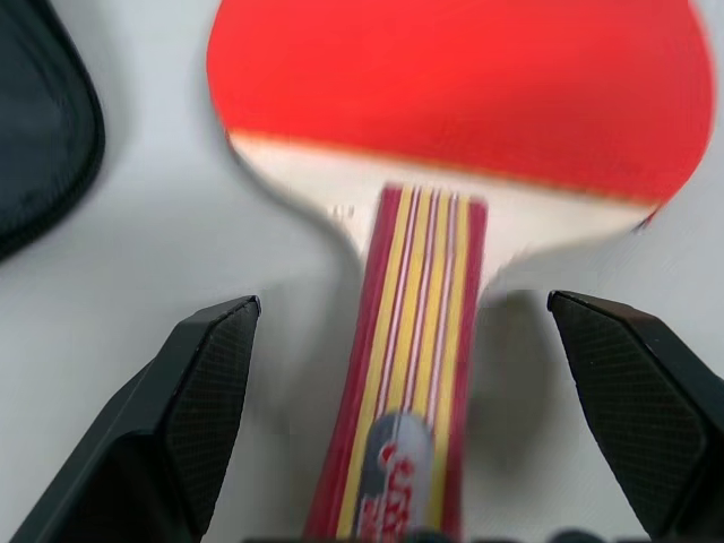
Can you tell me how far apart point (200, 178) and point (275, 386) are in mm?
64

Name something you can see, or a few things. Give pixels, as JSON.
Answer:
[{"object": "table tennis paddle", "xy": [453, 102]}]

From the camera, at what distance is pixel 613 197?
0.12m

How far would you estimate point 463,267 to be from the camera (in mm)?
99

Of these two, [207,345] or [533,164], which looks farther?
[533,164]

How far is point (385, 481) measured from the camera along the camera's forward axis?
0.07 meters

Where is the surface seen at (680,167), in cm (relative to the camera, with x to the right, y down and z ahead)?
(8.9, -2.8, 12.1)

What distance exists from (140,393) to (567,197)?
0.336 ft

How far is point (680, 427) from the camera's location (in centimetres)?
6.2

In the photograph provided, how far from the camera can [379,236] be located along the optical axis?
0.325 feet

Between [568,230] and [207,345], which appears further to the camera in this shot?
[568,230]

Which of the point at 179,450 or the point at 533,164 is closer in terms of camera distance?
the point at 179,450

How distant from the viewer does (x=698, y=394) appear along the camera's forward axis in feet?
0.20

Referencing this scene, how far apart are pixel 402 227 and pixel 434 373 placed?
0.03m

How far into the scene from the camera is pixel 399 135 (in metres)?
0.12

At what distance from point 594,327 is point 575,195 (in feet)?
0.13

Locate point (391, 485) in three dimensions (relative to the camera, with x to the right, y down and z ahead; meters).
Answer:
(0.006, 0.035, 0.072)

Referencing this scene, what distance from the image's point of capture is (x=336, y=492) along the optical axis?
0.249 feet
